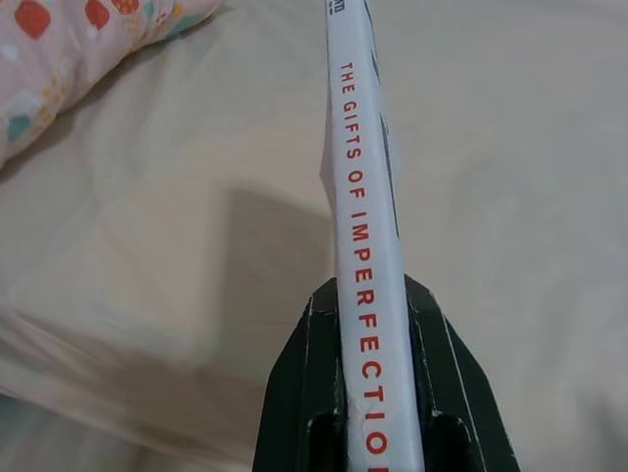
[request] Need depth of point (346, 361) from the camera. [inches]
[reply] 2.8in
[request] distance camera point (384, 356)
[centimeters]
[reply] 6.9cm
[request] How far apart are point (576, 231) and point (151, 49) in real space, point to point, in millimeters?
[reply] 518mm
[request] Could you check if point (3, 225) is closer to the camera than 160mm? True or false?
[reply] false
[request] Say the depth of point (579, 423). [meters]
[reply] 0.273m
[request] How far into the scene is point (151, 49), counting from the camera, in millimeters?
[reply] 501mm
